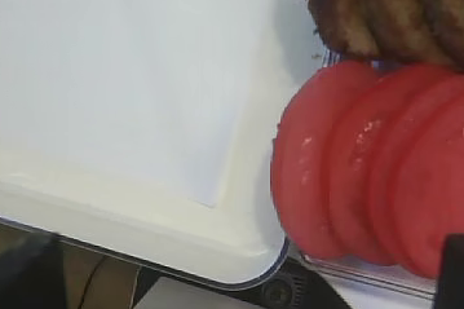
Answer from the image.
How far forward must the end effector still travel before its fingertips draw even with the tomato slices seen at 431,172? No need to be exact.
Along the tool axis, the tomato slices seen at 431,172 sits beyond the tool tip by 11 cm.
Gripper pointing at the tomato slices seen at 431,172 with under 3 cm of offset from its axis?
nope
